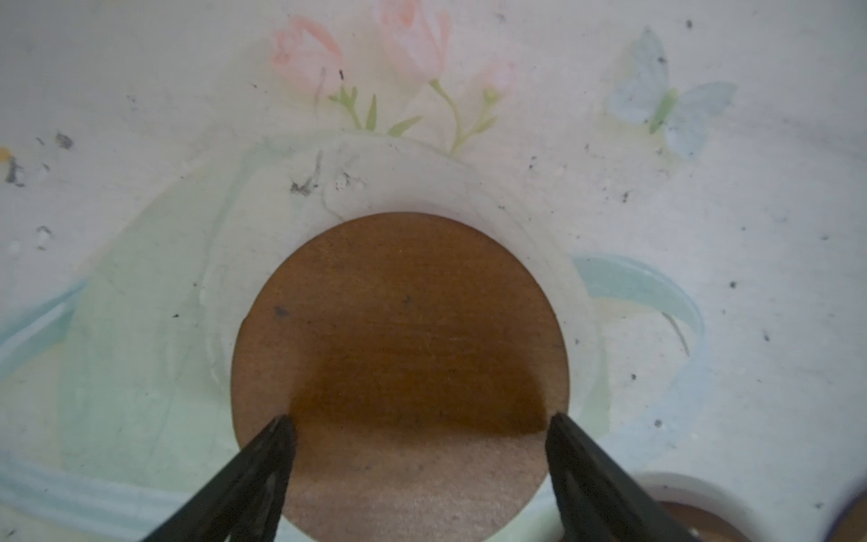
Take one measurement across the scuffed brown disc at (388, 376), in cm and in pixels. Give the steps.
Physical size: about 10.7 cm
Opposite edges: (232, 376), (567, 378)
Apparent size = sqrt((567 - 232)^2 + (378 - 376)^2) = 335 px
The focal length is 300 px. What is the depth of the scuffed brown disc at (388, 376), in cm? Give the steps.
Distance from the camera = focal length * physical size / apparent size = 300 * 10.7 / 335 = 9.6 cm
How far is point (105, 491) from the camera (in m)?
0.108
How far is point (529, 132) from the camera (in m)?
0.109
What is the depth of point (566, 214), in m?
0.110
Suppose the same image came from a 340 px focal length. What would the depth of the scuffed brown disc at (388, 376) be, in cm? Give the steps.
Distance from the camera = focal length * physical size / apparent size = 340 * 10.7 / 335 = 10.9 cm
